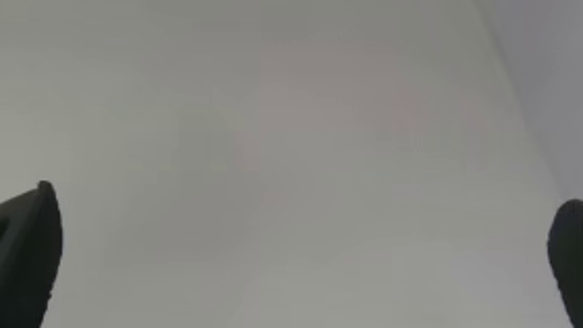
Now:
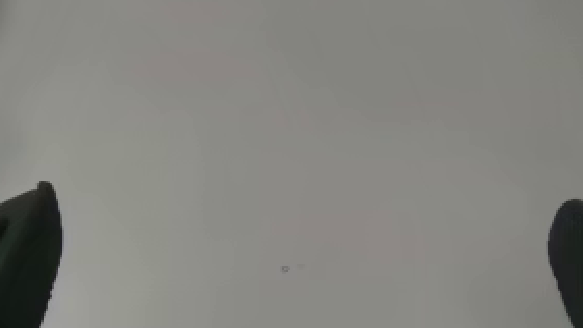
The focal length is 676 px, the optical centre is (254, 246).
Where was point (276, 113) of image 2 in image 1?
[171, 52]
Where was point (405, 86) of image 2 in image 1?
[272, 31]
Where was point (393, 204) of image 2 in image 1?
[275, 94]
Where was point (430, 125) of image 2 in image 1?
[296, 50]
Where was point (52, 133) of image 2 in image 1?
out of view
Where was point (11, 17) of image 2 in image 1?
out of view
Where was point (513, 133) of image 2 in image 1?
[361, 50]
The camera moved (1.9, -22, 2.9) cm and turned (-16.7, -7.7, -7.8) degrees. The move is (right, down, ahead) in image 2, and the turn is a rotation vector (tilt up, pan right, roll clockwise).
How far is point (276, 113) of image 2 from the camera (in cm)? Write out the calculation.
Same point in image 1: (171, 52)
Lens distortion: small
Corrected for the turn = (171, 52) rotated by (16.7, 7.7, 7.8) degrees = (303, -191)
Parallax in y = -191 - 113 = -304 px
Pixels from centre = -191 - 246 = -437 px
Depth = (focal length * move down - pixels from centre * move ahead) / parallax = (676 * (-22) - (-437) * 2.9) / (-304) = (-14872 - (-1267.3)) / (-304) = -13604.7 / (-304) = 44.8 cm
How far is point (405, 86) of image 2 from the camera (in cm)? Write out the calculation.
Same point in image 1: (272, 31)
Lens distortion: small
Corrected for the turn = (272, 31) rotated by (16.7, 7.7, 7.8) degrees = (424, -209)
Parallax in y = -209 - 86 = -295 px
Pixels from centre = -209 - 246 = -455 px
Depth = (focal length * move down - pixels from centre * move ahead) / parallax = (676 * (-22) - (-455) * 2.9) / (-295) = (-14872 - (-1319.5)) / (-295) = -13552.5 / (-295) = 45.9 cm
